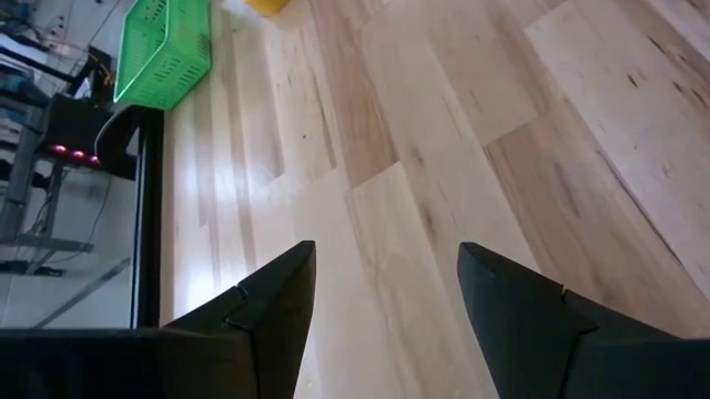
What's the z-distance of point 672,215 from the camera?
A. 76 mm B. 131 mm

B.

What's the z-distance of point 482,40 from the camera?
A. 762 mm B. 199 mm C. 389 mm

B.

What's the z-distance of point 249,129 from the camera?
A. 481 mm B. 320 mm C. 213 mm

B.

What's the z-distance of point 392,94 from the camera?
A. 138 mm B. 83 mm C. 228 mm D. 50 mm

C.

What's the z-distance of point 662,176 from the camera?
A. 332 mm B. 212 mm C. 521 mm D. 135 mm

D.

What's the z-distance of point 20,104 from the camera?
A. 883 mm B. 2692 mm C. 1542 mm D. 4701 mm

B.

